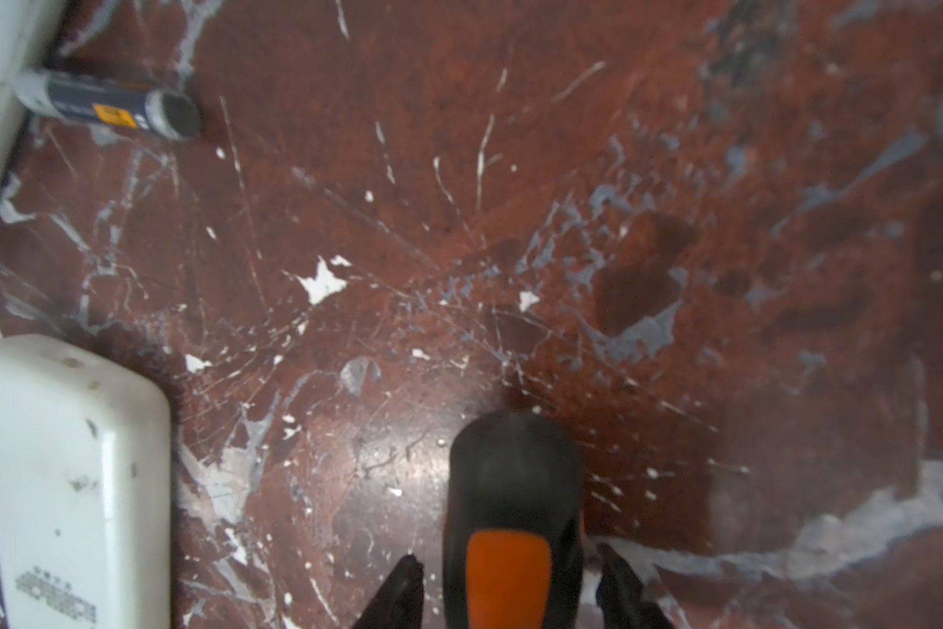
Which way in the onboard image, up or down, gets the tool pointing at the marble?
Up

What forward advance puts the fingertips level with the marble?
About 0.6 inches

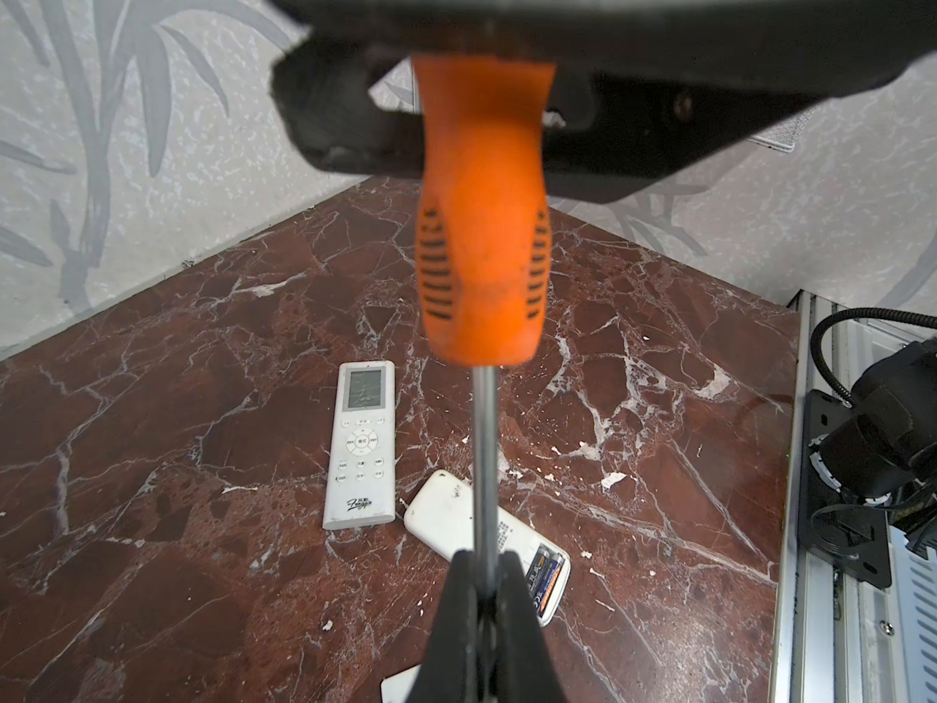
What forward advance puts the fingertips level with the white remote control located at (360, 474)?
About 7.7 inches

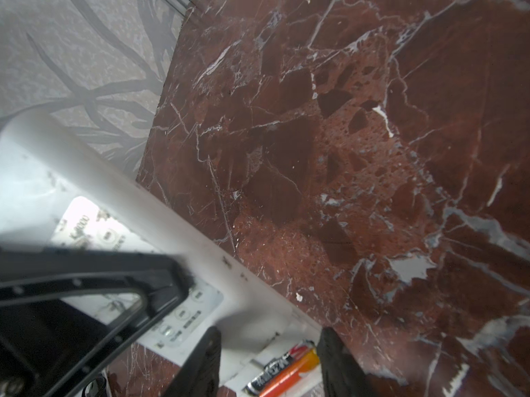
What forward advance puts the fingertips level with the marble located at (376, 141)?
About 3.8 inches

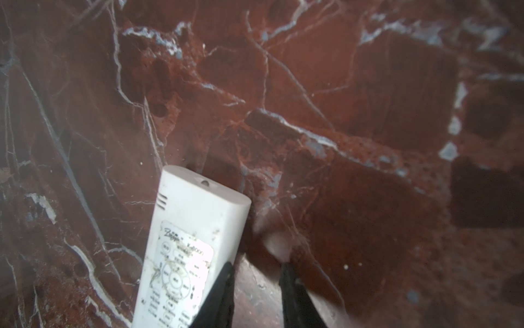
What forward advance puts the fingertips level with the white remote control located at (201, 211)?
About 0.5 inches

